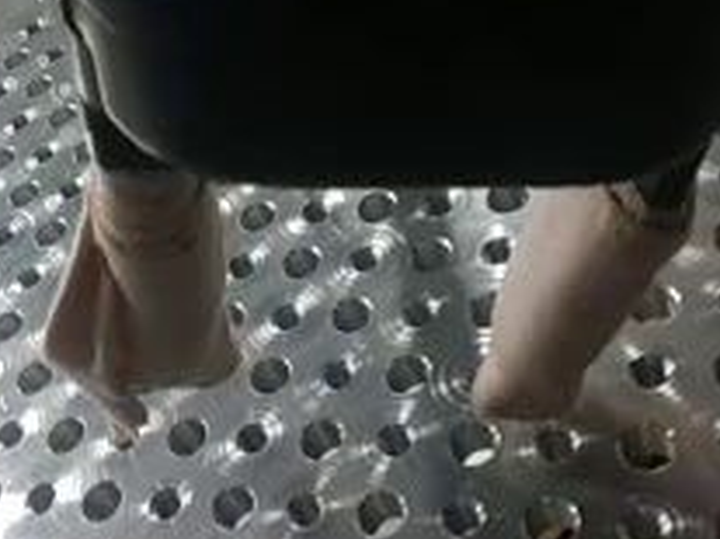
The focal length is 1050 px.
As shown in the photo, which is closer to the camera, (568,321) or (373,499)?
(568,321)

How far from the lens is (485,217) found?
216 millimetres

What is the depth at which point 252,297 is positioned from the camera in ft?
0.728

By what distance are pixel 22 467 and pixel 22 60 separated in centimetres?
15.3

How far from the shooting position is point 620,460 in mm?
173

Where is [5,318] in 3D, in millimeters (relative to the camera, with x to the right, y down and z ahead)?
(-83, 11, 243)

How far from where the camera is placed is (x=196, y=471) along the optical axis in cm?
19.7

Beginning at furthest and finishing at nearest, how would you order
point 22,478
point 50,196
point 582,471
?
1. point 50,196
2. point 22,478
3. point 582,471

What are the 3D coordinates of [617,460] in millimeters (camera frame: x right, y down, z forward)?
(42, 31, 173)

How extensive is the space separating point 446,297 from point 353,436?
0.034 meters

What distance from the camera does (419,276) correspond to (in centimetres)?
21.1

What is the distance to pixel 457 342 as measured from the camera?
19.8 cm

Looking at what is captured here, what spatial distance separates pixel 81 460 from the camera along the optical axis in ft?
0.681

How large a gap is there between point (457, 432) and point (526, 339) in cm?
4.5

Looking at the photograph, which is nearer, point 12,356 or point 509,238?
point 509,238

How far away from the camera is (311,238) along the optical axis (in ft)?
0.746

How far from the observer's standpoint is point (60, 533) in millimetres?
198

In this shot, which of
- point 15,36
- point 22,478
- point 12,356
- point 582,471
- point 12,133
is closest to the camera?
point 582,471

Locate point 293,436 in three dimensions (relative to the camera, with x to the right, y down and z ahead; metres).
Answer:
(-0.012, 0.031, 0.196)

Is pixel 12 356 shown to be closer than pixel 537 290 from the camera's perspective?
No

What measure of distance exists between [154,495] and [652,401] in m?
0.092

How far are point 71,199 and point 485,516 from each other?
0.465ft
